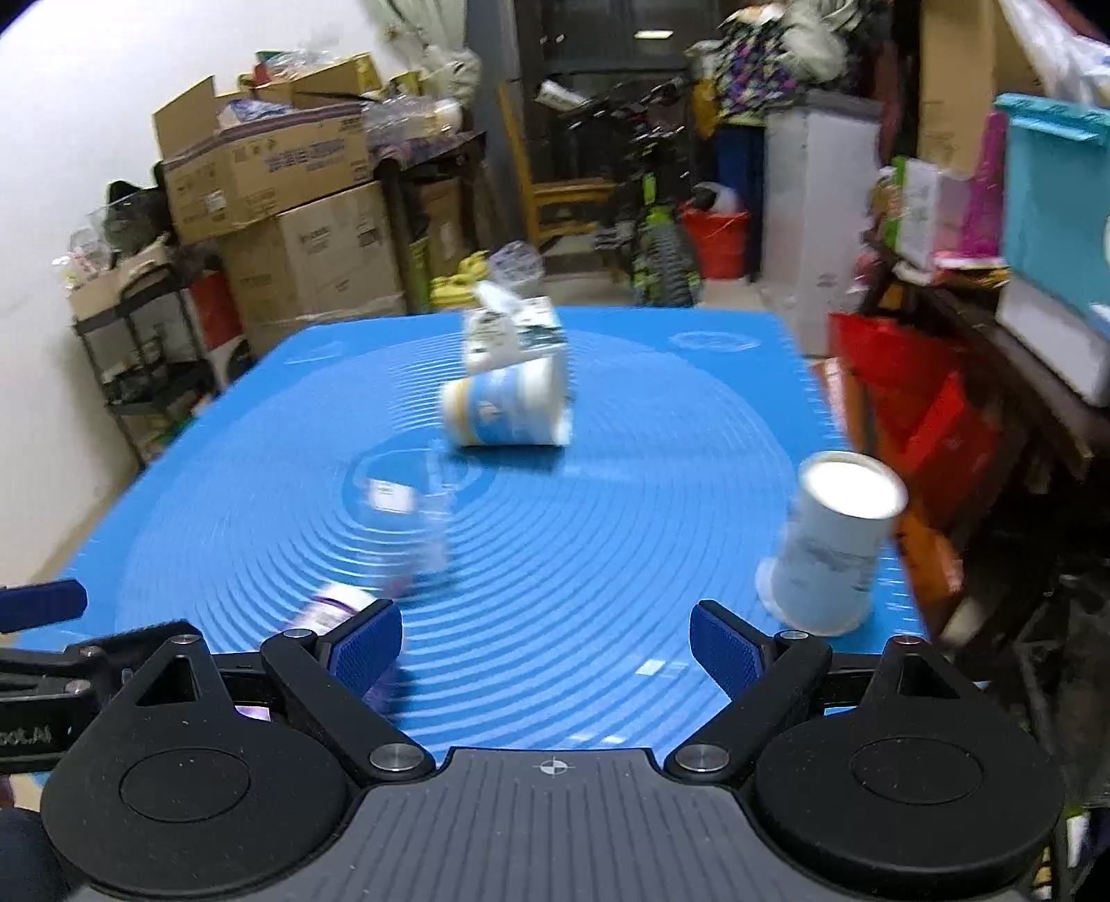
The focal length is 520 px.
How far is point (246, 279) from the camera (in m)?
1.006
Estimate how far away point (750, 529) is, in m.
0.311
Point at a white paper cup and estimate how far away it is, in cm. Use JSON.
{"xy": [850, 502], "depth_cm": 21.1}
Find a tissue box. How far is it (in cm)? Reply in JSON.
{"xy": [494, 339], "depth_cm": 43.4}
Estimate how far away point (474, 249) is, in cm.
187.7
